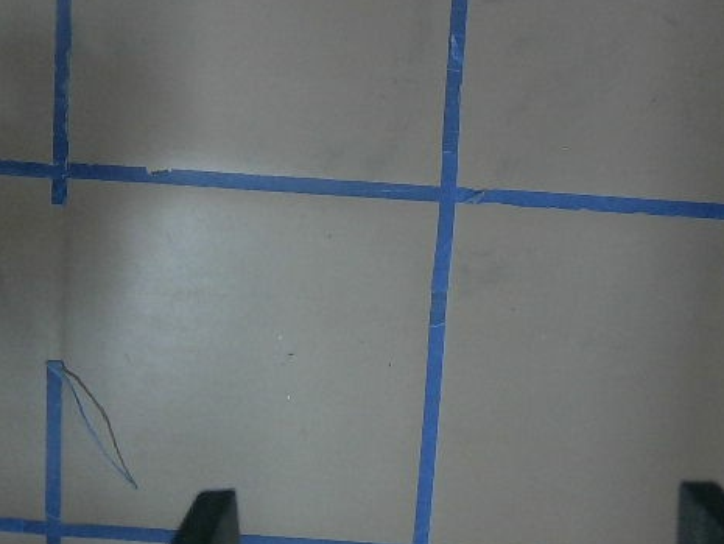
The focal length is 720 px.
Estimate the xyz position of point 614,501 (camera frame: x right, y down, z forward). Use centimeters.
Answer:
(16.8, 15.2, 47.7)

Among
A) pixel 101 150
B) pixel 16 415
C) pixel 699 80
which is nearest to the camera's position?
pixel 699 80

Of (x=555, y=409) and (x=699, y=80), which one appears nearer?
(x=699, y=80)

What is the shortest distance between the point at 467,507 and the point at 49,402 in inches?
11.22

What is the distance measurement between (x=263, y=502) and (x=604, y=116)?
0.336m

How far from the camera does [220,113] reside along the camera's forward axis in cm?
45.3

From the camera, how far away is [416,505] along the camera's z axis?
486mm

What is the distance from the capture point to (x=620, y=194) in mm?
445

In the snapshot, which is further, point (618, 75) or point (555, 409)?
point (555, 409)

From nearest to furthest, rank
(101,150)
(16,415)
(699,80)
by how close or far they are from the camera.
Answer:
(699,80) < (101,150) < (16,415)

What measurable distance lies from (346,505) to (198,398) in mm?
121

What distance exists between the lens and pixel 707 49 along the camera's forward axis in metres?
0.427

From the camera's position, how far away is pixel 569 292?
17.98 inches

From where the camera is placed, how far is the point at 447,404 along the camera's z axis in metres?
0.474

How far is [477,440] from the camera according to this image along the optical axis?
47.6 cm

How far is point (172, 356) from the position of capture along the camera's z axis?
481 millimetres

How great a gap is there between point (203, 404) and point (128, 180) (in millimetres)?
153

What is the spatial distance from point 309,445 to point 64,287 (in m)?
0.188

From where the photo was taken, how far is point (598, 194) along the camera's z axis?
44.6 cm

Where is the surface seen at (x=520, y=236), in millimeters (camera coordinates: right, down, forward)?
(101, -23, 453)

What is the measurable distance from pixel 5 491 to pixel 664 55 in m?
0.514

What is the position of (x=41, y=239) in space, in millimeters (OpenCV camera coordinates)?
(-205, -21, 474)

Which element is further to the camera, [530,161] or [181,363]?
[181,363]
